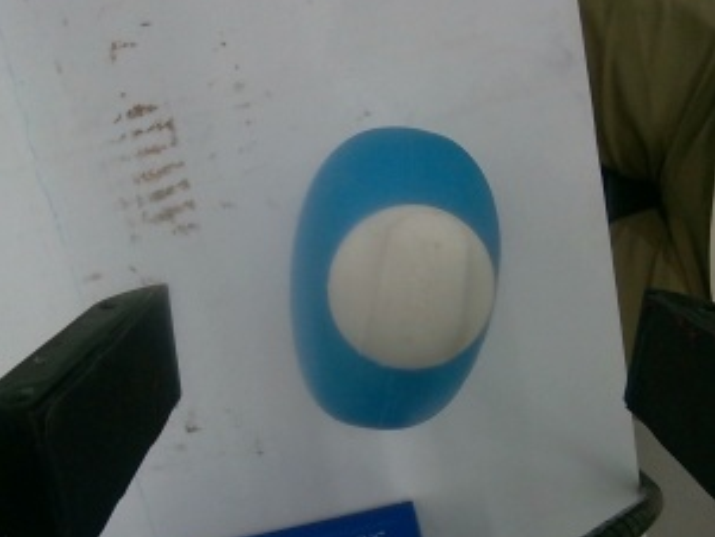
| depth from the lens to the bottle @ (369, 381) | 12 cm |
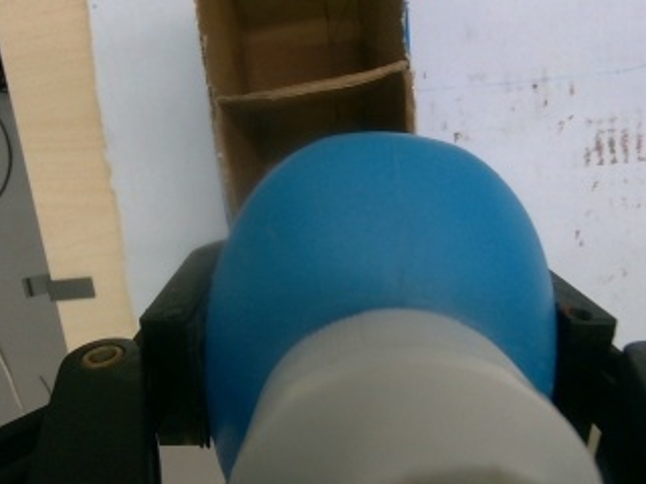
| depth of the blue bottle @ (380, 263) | 7 cm |
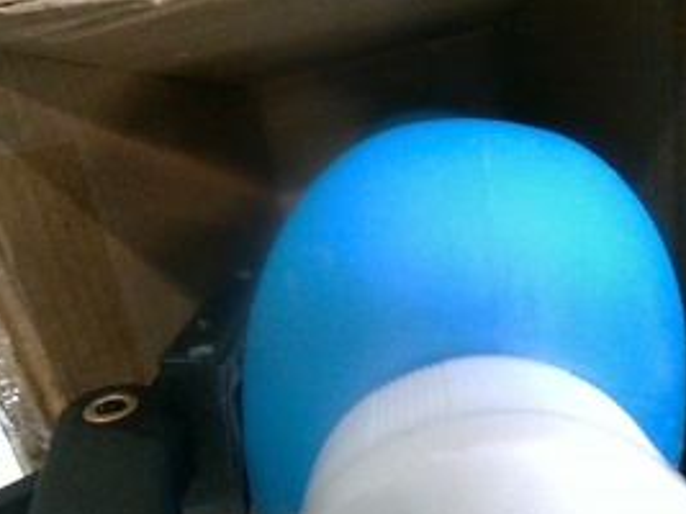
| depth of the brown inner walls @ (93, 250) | 9 cm |
